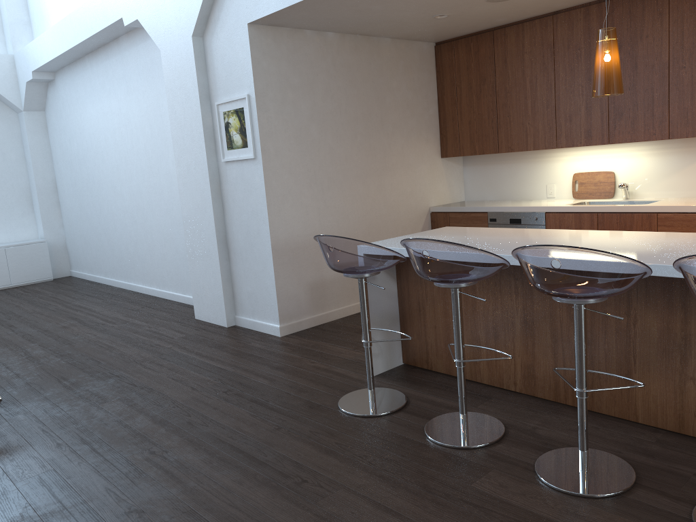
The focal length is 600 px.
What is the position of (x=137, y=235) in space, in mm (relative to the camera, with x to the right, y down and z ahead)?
(-2567, -311, 7356)

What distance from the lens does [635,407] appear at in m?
2.94

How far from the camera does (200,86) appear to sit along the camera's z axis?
16.9 ft

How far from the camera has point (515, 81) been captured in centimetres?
551

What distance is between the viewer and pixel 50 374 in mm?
4563

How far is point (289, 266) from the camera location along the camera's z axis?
506 cm

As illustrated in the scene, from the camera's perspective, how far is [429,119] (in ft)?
20.1

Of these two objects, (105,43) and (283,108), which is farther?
(105,43)

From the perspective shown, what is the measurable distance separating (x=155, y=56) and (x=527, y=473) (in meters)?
5.48

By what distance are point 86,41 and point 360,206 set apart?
12.7ft

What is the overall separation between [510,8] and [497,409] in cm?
334

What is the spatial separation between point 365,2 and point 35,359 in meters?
3.86

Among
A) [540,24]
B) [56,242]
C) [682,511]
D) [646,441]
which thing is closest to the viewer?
[682,511]

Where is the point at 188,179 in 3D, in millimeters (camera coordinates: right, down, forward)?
(-1467, -747, 5546)

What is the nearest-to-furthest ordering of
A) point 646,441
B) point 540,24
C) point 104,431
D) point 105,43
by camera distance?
point 646,441 < point 104,431 < point 540,24 < point 105,43

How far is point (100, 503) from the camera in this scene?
2.65 m

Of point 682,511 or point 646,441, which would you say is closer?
point 682,511

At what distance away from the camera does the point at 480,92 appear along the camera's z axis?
19.0 ft

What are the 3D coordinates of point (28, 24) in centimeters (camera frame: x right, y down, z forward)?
(-472, -349, 889)

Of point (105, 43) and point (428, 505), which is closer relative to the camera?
point (428, 505)

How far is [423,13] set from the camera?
4.83 m

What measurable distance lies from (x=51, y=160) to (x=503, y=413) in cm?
840

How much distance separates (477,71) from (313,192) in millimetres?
2060
